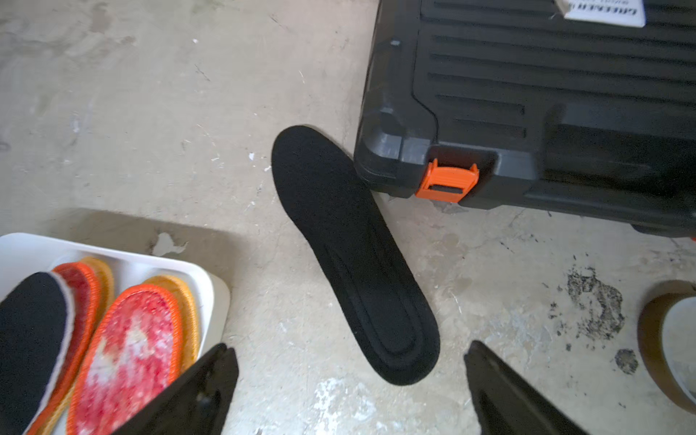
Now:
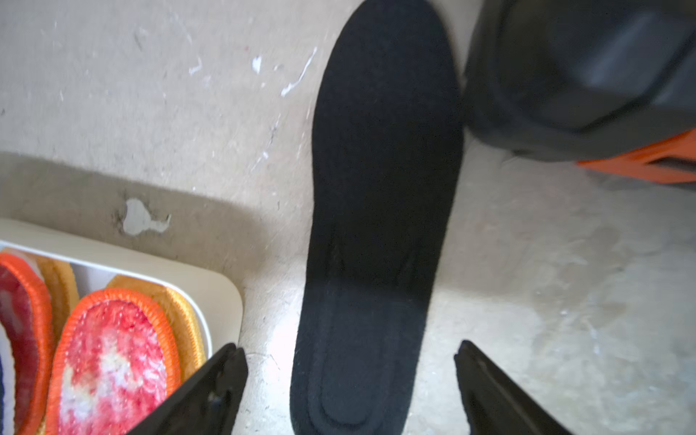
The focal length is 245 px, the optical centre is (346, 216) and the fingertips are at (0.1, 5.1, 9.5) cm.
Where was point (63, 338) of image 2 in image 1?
[104, 318]
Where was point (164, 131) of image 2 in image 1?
[191, 192]
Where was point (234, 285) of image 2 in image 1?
[226, 285]
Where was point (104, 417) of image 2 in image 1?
[119, 381]
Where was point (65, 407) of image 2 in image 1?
[92, 373]
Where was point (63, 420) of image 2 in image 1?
[88, 384]
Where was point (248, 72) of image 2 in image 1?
[246, 160]
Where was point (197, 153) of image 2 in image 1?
[211, 203]
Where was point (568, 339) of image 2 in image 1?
[441, 304]
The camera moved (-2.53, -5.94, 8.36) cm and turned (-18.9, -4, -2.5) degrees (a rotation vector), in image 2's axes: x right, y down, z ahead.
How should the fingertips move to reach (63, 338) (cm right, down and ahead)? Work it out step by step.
Same point in image 1: (104, 318)
Lens distortion: small
Corrected for the turn = (104, 318) rotated by (18.9, 4, 2.5) degrees = (148, 220)
Shift in y = 220 − 338 = -118 px
Pixels from centre = 220 − 216 = 4 px
Depth = (focal length × move down − pixels from centre × move ahead) ÷ shift = (245 × (-5.94) − 4 × 8.36) ÷ (-118) = (-1455.3 − 33.44) ÷ (-118) = -1488.74 ÷ (-118) = 12.6 cm
Right of the camera ≈ -14.6 cm
Down from the camera ≈ 5.8 cm
Offset = (right, down, depth) − fingertips = (-14.6, 5.8, 12.6) − (0.1, 5.1, 9.5) = (-14.7, 0.7, 3.1) cm
Would closing now pinch that exact spot? no
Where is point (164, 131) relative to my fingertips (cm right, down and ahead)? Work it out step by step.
Same point in image 1: (191, 192)
Lens distortion: small
Corrected for the turn = (191, 192) rotated by (18.9, 4, 2.5) degrees = (204, 100)
Shift in x = 204 − 164 = 40 px
Pixels from centre = 204 − 346 = -142 px
Depth = (focal length × move right − pixels from centre × move ahead) ÷ shift = (245 × (-2.53) − (-142) × 8.36) ÷ 40 = (-619.85 − (-1187.12)) ÷ 40 = 567.27 ÷ 40 = 14.2 cm
Right of the camera ≈ -10.6 cm
Down from the camera ≈ -4.6 cm
Offset = (right, down, depth) − fingertips = (-10.6, -4.6, 14.2) − (0.1, 5.1, 9.5) = (-10.7, -9.7, 4.7) cm
Would closing now pinch that exact spot? no
